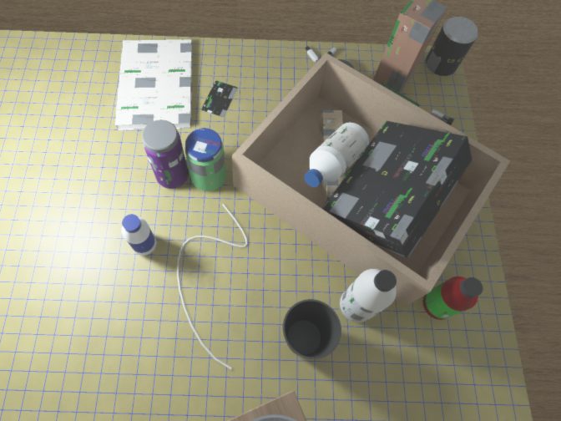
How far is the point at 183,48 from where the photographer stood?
1009mm

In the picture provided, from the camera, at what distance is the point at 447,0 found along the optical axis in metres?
2.473

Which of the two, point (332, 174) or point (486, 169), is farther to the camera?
point (486, 169)

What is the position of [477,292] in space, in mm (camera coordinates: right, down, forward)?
(304, 127, 713)

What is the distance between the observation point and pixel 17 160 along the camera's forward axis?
89.0 cm

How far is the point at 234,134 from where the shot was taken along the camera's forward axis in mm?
953

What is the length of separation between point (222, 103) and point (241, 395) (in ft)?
1.954

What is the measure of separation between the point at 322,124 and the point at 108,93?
0.475 m

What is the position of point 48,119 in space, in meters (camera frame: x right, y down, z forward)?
(-0.495, -0.194, 0.933)

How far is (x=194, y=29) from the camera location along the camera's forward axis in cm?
227.2

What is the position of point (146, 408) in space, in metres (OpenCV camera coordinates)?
(-0.222, 0.328, 0.732)

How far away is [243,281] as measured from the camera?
0.829m

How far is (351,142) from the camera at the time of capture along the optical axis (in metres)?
0.823

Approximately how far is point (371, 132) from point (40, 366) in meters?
0.779

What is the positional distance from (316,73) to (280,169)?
0.667 ft

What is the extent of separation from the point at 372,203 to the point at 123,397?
0.528 metres

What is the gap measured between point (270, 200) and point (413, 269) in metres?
0.299

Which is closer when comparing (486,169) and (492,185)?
(492,185)

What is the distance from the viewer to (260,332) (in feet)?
2.613

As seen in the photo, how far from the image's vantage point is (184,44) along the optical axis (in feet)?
3.328
